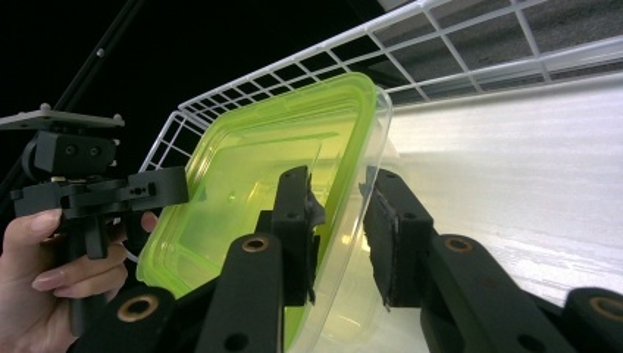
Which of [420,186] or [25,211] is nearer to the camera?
[420,186]

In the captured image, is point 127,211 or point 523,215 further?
point 127,211

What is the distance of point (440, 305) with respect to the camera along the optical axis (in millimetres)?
66

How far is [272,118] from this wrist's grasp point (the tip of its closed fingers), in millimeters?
74

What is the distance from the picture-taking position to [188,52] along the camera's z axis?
1109mm

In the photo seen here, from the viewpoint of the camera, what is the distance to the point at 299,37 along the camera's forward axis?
139.2 cm

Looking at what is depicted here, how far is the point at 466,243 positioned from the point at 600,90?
0.274 ft

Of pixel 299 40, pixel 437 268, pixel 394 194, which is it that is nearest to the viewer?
pixel 437 268

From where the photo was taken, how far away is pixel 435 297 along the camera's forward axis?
0.067 m

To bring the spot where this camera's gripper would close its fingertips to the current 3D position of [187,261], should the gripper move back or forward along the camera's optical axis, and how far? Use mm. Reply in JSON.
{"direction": "forward", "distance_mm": 65}

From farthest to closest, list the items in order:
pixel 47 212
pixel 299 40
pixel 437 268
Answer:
pixel 299 40
pixel 47 212
pixel 437 268

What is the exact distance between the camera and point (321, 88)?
0.121 m

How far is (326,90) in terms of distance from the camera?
0.116 meters

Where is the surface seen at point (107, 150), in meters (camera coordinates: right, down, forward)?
(-0.173, -0.022, 0.270)

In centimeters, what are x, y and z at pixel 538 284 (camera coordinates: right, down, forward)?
(6.8, 3.2, 9.5)

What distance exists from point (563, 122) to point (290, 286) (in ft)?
0.349

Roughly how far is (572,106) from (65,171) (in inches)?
11.74

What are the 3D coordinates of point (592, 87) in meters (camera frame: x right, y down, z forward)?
(0.095, -0.030, 0.106)

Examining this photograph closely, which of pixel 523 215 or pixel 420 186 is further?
pixel 420 186

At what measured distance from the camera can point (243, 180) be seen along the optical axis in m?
0.185

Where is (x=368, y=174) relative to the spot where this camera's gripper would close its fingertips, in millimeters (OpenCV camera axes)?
(7, -7, -24)

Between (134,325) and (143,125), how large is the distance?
113.3cm

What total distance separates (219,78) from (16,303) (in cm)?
108.6

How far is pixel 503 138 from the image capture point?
121mm

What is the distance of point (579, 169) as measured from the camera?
3.88 inches

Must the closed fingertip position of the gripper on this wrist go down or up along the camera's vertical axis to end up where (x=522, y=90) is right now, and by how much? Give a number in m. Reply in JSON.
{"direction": "up", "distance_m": 0.040}

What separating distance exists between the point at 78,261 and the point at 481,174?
10.05 inches
